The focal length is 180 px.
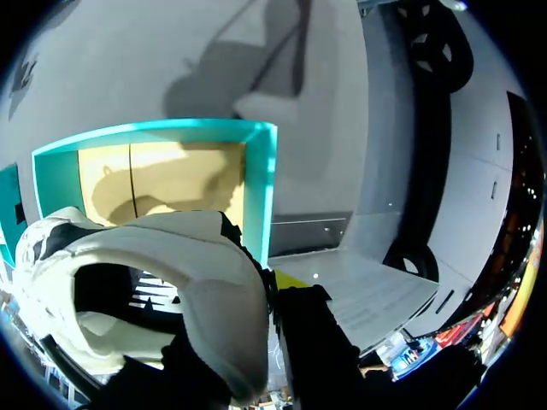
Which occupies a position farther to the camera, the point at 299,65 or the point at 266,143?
the point at 299,65

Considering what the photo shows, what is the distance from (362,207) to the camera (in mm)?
1435

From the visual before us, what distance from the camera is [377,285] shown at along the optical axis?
0.214 metres

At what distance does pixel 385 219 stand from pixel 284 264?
173.6 cm

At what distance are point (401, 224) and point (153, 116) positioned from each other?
7.839ft

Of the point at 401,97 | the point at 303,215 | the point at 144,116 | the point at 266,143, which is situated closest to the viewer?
the point at 266,143

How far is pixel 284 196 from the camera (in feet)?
1.172

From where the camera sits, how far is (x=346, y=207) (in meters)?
0.415

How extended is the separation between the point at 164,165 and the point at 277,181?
210mm

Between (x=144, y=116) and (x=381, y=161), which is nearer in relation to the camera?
(x=144, y=116)

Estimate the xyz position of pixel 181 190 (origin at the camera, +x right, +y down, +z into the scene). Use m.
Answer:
(-0.151, -0.024, 0.293)

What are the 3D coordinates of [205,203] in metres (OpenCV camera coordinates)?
(-0.112, -0.001, 0.314)

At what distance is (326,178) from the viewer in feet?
1.217

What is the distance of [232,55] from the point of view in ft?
0.782

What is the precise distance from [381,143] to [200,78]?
1564 millimetres

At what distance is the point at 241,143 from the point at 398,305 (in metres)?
0.340

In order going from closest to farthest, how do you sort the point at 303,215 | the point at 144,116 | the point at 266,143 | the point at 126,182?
1. the point at 266,143
2. the point at 144,116
3. the point at 126,182
4. the point at 303,215

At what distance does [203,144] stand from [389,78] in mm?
1872

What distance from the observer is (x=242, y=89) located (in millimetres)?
268

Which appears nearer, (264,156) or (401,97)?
(264,156)

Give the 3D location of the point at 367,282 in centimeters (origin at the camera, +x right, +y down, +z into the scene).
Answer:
(15.6, 12.2, 23.3)

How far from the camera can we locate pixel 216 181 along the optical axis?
307 mm

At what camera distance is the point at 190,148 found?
0.274 metres
